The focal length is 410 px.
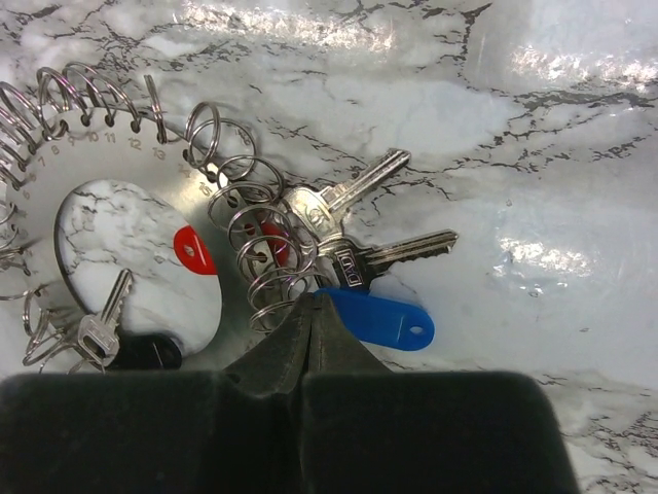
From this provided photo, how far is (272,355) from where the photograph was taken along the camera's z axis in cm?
8.8

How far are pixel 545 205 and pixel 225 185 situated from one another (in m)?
0.109

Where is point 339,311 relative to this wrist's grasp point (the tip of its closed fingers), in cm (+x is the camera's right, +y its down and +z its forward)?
(0.9, 0.4, 0.3)

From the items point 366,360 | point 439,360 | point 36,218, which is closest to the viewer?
point 366,360

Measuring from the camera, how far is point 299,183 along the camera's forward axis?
0.142m

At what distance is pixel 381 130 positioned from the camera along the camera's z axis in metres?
0.129

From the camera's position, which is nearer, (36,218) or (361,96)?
(361,96)

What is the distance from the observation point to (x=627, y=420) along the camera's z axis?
0.144 meters

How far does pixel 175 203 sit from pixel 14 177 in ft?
0.270

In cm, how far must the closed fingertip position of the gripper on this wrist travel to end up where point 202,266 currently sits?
5.2

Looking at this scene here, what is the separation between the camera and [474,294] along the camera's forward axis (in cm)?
14.1

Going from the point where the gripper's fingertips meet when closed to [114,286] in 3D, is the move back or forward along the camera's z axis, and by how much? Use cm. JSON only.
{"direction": "forward", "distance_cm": 3.6}

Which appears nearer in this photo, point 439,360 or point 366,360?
point 366,360

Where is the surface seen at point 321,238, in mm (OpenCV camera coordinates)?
(-4, -4, 148)

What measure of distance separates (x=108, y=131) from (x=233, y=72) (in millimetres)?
59

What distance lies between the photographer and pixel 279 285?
0.158 meters

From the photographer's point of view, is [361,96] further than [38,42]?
No

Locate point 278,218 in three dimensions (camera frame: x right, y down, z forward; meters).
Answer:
(-0.020, -0.011, 0.148)

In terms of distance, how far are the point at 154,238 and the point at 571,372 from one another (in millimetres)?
169

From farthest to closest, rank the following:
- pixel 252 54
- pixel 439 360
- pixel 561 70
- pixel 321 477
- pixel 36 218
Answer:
pixel 36 218 > pixel 439 360 > pixel 252 54 > pixel 561 70 > pixel 321 477

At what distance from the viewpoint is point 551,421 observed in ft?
0.104

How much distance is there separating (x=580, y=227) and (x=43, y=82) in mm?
200

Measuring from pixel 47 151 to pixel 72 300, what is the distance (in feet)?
0.236

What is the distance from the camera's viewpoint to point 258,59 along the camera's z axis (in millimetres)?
130

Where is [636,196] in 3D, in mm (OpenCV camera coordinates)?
(89, -16, 117)

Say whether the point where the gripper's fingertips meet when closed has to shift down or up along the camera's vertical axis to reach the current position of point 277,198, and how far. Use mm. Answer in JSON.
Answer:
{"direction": "up", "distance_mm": 38}

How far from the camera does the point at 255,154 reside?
0.142m
